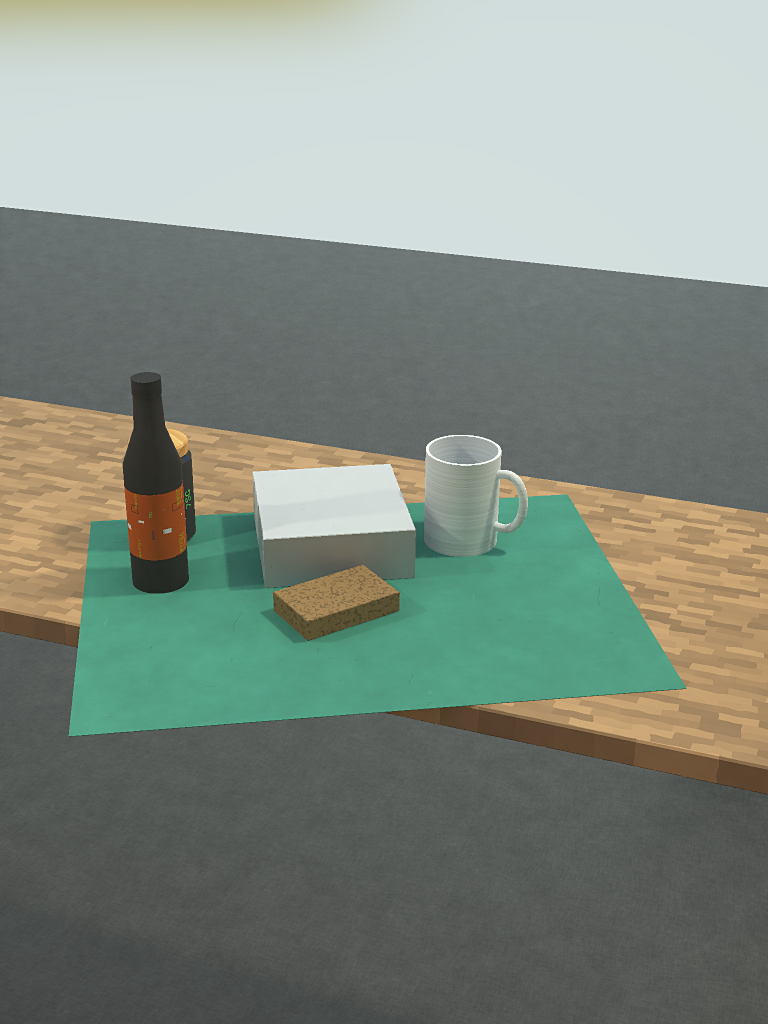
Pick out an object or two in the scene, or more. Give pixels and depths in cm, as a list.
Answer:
- box (336, 602): 136.4 cm

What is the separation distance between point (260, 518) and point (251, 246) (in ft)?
15.86

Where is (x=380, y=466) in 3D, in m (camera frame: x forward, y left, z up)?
(1.574, 0.004, 0.053)

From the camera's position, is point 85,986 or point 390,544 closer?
point 390,544

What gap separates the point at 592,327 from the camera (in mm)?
5135

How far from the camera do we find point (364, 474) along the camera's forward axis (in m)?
1.55

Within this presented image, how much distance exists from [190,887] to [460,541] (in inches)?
45.99

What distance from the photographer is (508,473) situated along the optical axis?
1.47 metres

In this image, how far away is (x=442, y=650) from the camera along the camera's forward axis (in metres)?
1.33

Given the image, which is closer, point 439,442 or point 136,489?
point 136,489

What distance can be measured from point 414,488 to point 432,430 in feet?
8.47

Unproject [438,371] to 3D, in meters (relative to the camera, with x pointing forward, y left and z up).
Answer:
(4.697, -0.189, 0.488)

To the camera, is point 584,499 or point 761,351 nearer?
point 584,499

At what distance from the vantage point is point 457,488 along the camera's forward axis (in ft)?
4.81

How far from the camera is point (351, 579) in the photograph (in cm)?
140.7

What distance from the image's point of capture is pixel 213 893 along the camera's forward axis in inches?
93.26

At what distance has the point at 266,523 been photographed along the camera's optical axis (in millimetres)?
1441

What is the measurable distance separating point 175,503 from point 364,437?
2799 millimetres
